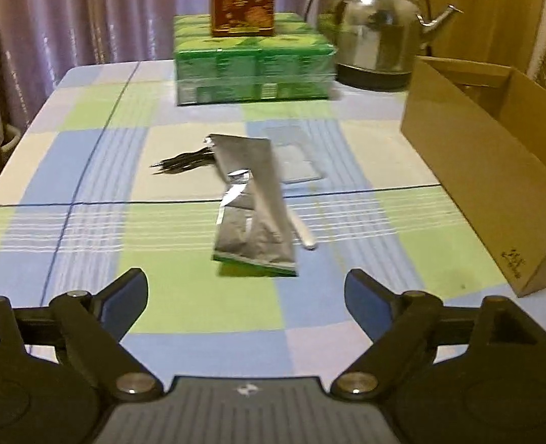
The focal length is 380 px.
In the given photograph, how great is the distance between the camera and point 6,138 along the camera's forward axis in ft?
4.38

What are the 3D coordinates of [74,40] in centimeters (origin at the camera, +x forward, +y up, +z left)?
(125.2, 72.0, 80.0)

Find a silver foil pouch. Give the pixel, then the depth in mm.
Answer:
(254, 205), 353 mm

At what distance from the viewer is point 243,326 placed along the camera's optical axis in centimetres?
30.9

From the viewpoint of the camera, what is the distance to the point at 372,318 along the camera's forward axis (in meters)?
0.11

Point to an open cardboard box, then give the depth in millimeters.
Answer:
[481, 169], 381 millimeters

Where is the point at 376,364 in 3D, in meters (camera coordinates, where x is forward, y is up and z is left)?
(0.071, -0.029, -0.021)

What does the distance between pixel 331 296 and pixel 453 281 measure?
13.2 centimetres

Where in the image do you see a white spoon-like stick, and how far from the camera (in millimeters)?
[305, 238], 383 millimeters

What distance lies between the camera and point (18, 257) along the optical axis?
0.33 m

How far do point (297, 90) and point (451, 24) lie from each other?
0.52 m

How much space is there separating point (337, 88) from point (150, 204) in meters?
0.43

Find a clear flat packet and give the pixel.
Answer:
(298, 163)

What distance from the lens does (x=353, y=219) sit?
0.41 meters

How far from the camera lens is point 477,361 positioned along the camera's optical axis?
2.55 inches

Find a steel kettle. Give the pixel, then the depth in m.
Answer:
(376, 32), 0.622 m

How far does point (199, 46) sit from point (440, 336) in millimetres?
555

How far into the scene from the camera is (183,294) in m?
0.33

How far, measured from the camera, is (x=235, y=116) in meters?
0.56

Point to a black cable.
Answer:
(181,162)

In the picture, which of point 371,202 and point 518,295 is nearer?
point 518,295

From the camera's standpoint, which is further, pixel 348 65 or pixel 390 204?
pixel 348 65

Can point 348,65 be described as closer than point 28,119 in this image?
Yes
